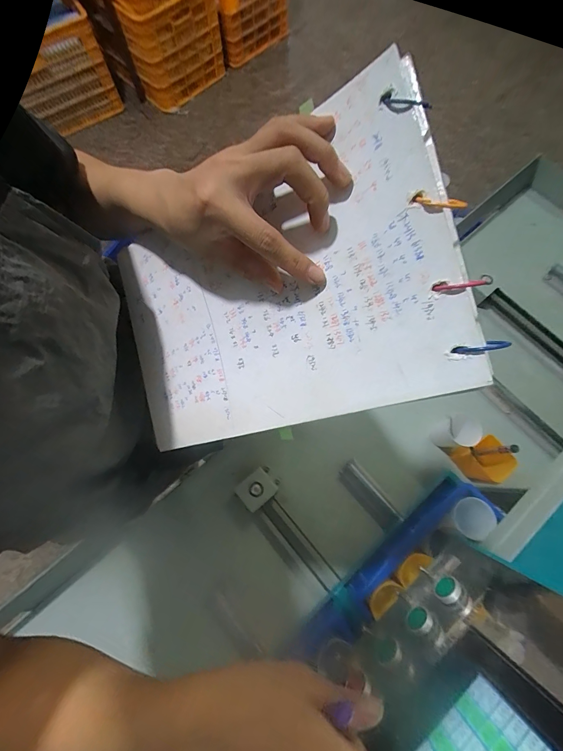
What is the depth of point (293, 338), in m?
0.259
